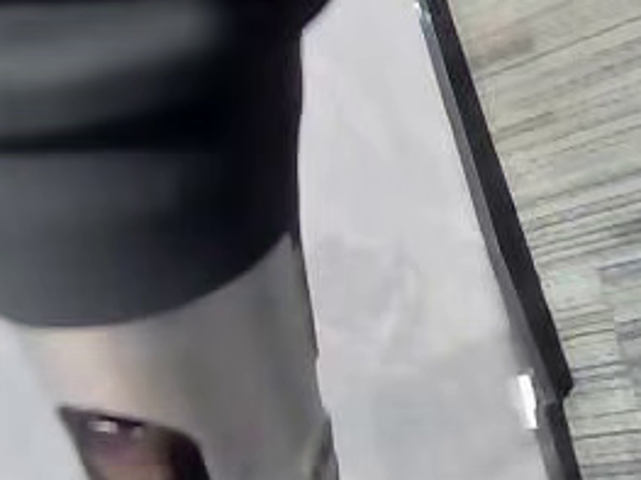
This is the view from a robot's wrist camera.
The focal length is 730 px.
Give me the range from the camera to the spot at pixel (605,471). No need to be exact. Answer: Approximately 62 cm.
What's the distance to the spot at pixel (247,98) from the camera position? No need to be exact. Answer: The depth is 6 cm.
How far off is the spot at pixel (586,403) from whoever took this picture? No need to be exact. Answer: About 63 cm.
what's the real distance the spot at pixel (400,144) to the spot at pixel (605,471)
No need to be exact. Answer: Approximately 32 cm.
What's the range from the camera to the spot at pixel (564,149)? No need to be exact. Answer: Approximately 62 cm.
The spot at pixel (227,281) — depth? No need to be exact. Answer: That's 7 cm.
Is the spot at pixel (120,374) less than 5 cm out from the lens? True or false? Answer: false
